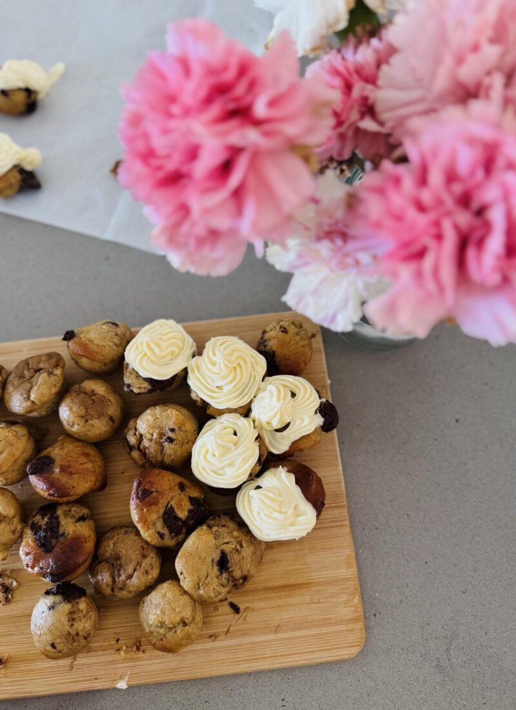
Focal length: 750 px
z offset the muffin with cream cheese frosting near <291, 414> from the pale pink carnation near <219, 142>	15 centimetres.
the cream cheese frosting rosette near <275, 507> z distance from camera	37 centimetres.
the spot at pixel <464, 28> z-depth	24 centimetres.
range the pale pink carnation near <219, 142> to the cream cheese frosting rosette near <275, 507>	20 centimetres.
the spot at pixel <504, 213> depth estimate	23 centimetres.
